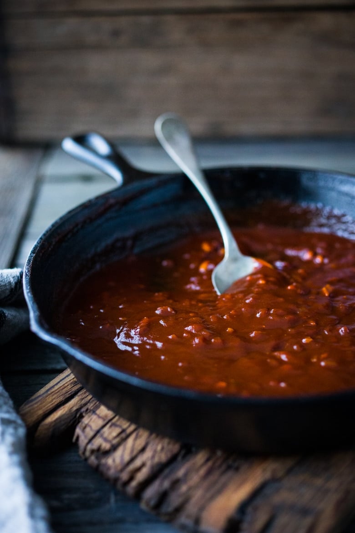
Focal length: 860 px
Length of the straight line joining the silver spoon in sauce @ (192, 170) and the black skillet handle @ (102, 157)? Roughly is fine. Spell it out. Eight centimetres.
